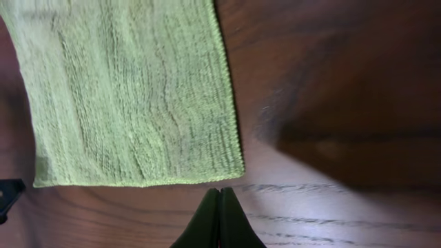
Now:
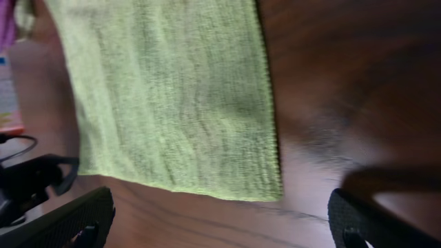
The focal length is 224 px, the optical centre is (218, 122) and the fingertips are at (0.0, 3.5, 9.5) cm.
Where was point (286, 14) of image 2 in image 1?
[240, 13]
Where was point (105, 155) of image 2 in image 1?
[65, 162]
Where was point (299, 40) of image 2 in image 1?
[251, 35]
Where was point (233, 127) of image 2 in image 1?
[198, 115]
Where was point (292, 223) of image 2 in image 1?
[255, 196]
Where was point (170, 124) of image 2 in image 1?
[139, 118]
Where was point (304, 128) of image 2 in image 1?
[259, 109]
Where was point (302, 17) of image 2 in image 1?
[252, 16]
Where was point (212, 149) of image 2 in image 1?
[180, 138]
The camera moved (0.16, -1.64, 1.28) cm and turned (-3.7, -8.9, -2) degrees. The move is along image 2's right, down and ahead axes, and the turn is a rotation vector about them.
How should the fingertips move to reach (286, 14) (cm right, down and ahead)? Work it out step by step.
Match in image 1: (240, 13)
Lens distortion: small
With the camera's turn undone = (240, 13) rotated by (3.7, 8.9, 2) degrees = (282, -8)
Disparity in y = -8 - 14 = -22 px
Pixels from centre = -8 - 122 = -130 px
Depth = (focal length * move down - pixels from centre * move ahead) / disparity = (224 * (-1.64) - (-130) * 1.28) / (-22) = (-367.36 - (-166.4)) / (-22) = -200.96 / (-22) = 9.1 cm
Right of the camera = (x - centre x) * depth / focal length = (286 - 218) * 9.1 / 224 = 2.8 cm
Down from the camera = (y - centre y) * depth / focal length = (14 - 122) * 9.1 / 224 = -4.4 cm
From the fingertips = (right, down, depth) - fingertips = (2.8, -4.4, 9.1) - (0.0, 3.5, 9.5) = (2.8, -7.9, -0.4) cm
Between the fingers? no
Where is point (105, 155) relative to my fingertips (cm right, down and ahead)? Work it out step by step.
Match in image 1: (65, 162)
Lens distortion: small
With the camera's turn undone = (65, 162) rotated by (3.7, 8.9, 2) degrees = (112, 140)
Disparity in y = 140 - 155 = -15 px
Pixels from centre = 140 - 122 = 18 px
Depth = (focal length * move down - pixels from centre * move ahead) / disparity = (224 * (-1.64) - 18 * 1.28) / (-15) = (-367.36 - 23.04) / (-15) = -390.4 / (-15) = 26.0 cm
Right of the camera = (x - centre x) * depth / focal length = (105 - 218) * 26.0 / 224 = -13.1 cm
Down from the camera = (y - centre y) * depth / focal length = (155 - 122) * 26.0 / 224 = 3.8 cm
From the fingertips = (right, down, depth) - fingertips = (-13.1, 3.8, 26.0) - (0.0, 3.5, 9.5) = (-13.1, 0.3, 16.5) cm
Between the fingers? no
